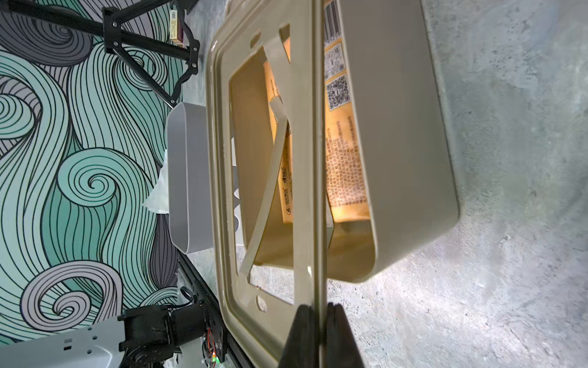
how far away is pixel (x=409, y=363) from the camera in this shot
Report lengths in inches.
Depth: 6.6 inches.
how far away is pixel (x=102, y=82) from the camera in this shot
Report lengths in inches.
Depth: 25.1 inches.
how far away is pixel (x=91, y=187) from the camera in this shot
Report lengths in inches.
Depth: 25.6 inches.
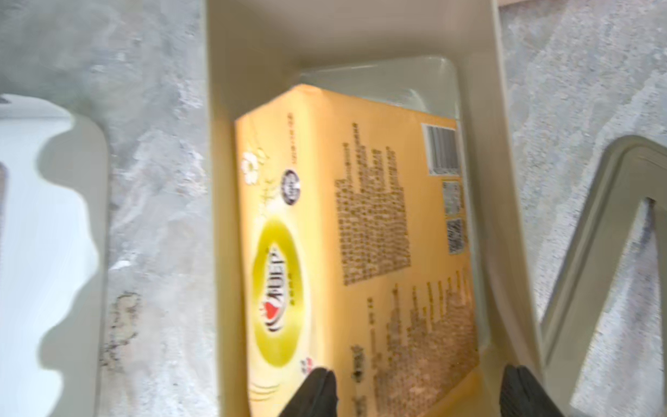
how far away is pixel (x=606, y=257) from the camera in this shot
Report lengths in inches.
Depth: 7.6 inches.
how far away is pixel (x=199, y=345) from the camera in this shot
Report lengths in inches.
Depth: 9.4 inches.
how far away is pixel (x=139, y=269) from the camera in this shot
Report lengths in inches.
Depth: 9.7 inches.
